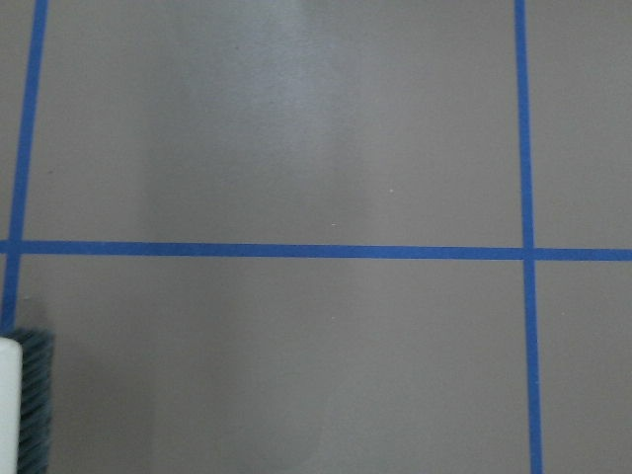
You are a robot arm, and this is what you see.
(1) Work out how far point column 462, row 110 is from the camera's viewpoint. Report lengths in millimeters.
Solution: ~382 millimeters.
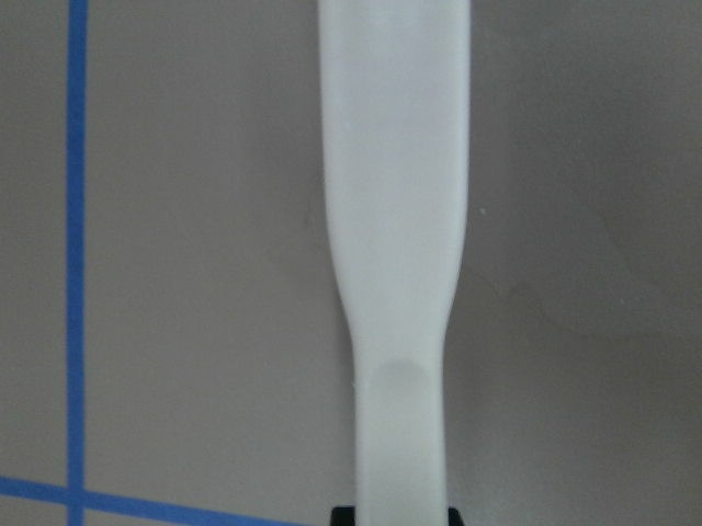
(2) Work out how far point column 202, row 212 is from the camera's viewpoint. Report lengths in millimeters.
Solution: ~243 millimeters.
